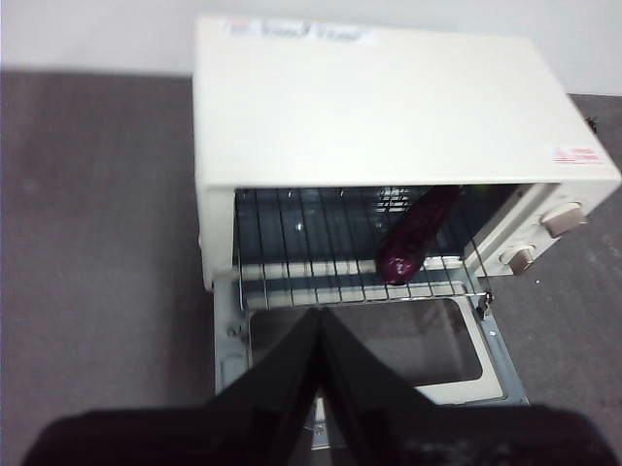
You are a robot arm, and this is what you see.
Operator: For this image, determine the depth of pixel <272, 386>. Answer in a sentence.
Robot: Pixel <272, 386> sits about 0.085 m away.
Operator: distance camera pixel <462, 269>
Tell me briefly.
Robot: Estimated at 0.504 m.
Operator: Between pixel <172, 213> and pixel <532, 64>, which is further from where the shot was taken? Answer in a sentence.
Robot: It would be pixel <172, 213>.
Operator: Please tell me the depth of pixel <75, 346> as seen from the camera. Tell me briefly.
Robot: Maybe 0.427 m.
Operator: Estimate depth: pixel <608, 412>. Answer in a sentence.
Robot: Pixel <608, 412> sits about 0.485 m away.
